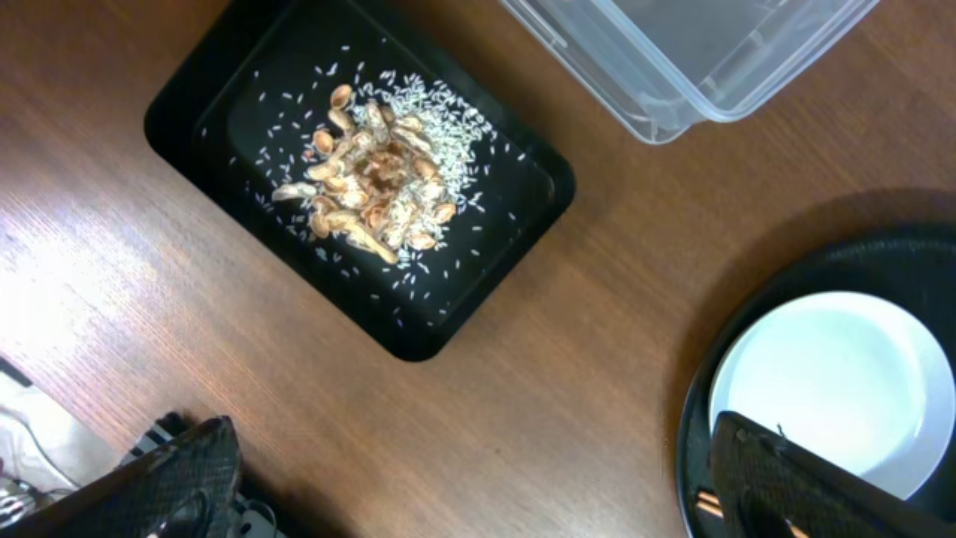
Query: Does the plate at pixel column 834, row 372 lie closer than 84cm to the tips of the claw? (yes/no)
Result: yes
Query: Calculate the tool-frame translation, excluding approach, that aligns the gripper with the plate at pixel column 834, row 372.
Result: right: 28.1cm, then down: 16.8cm
